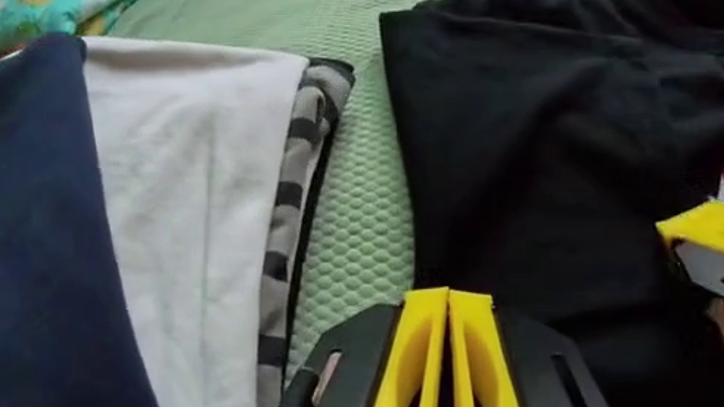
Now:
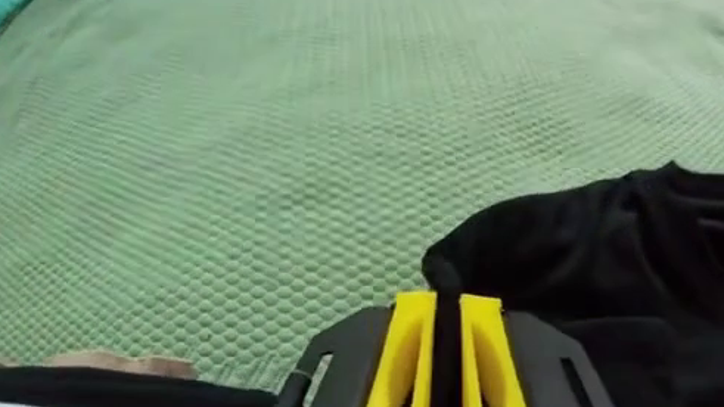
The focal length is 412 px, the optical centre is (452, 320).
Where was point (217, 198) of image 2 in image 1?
[328, 16]
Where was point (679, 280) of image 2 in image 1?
[646, 25]
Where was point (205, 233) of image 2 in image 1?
[319, 28]
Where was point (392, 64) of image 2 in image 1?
out of view
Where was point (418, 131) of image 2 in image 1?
out of view
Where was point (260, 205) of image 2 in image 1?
[355, 13]
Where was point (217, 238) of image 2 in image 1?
[326, 28]
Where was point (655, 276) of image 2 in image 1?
[625, 22]
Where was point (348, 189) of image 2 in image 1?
[411, 2]
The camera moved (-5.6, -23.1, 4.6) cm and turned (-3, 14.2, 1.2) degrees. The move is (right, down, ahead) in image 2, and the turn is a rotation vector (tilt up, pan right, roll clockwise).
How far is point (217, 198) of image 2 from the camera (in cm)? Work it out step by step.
In image 1: (328, 16)
Lens distortion: too large to triangulate
Depth by eye ≈ 22.3 cm
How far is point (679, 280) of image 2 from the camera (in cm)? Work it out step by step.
In image 1: (646, 25)
Lens distortion: too large to triangulate
Depth by eye ≈ 23.4 cm
